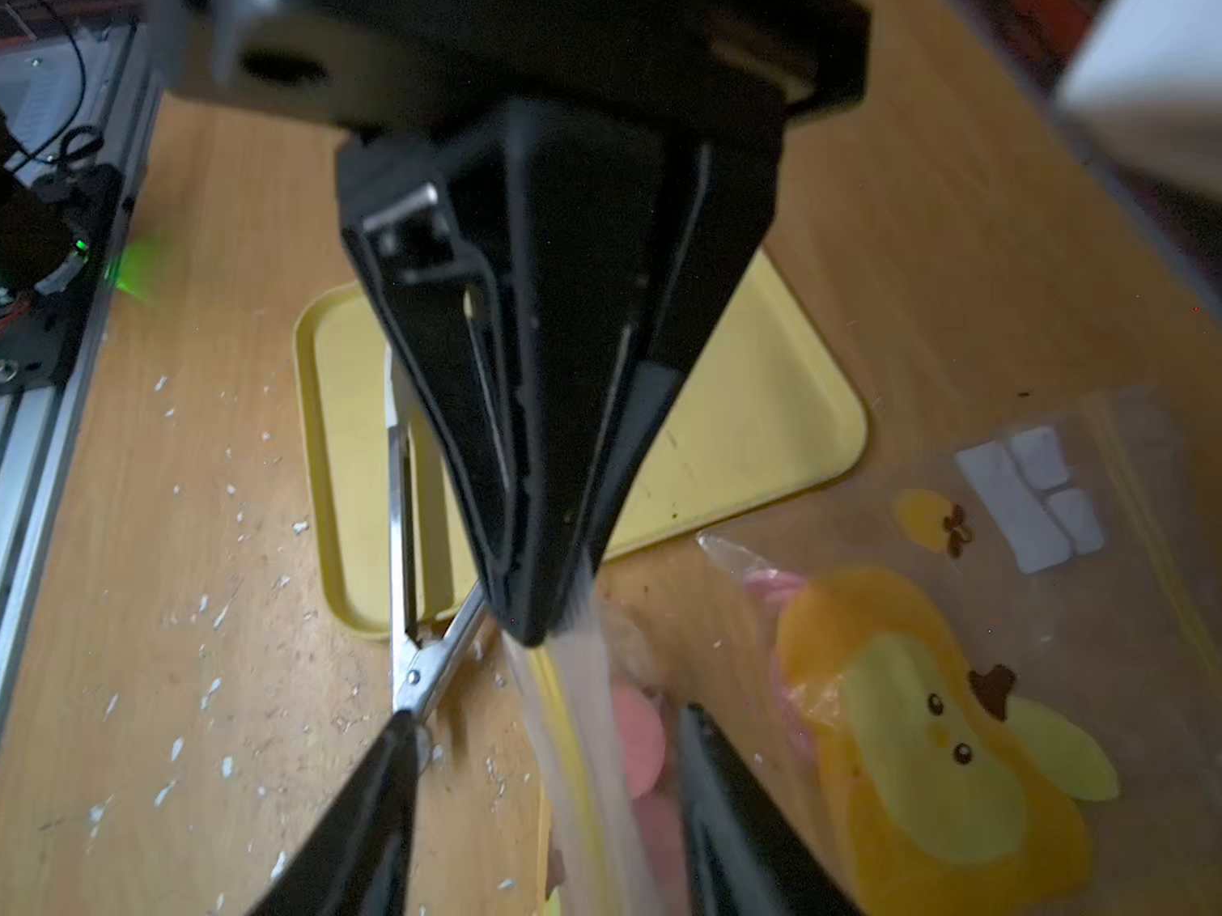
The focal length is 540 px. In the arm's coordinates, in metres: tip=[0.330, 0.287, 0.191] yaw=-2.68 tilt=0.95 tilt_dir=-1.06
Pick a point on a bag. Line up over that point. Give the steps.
Bag: pixel (881, 618)
Spot straight below the gripper: (558, 733)
Offset right in the picture ≈ 0.135 m
Offset up in the picture ≈ 0.041 m
Picture right, in the arm's axes = (cos(yaw), sin(yaw)) = (cos(-2.68), sin(-2.68)) = (-0.895, -0.445)
Picture up, in the arm's axes = (-sin(yaw), cos(yaw)) = (0.445, -0.895)
Move = offset right * picture right + offset up * picture up = 0.135 * (-0.895, -0.445) + 0.041 * (0.445, -0.895) = (-0.103, -0.097) m
Target = tip + move = (0.330, 0.287) + (-0.103, -0.097) = (0.227, 0.190) m
Length of the move = sqrt((-0.103)^2 + (-0.097)^2) = 0.141 m
Lined up before the move (within 0.02 m)? 0.141 >= 0.02, so no
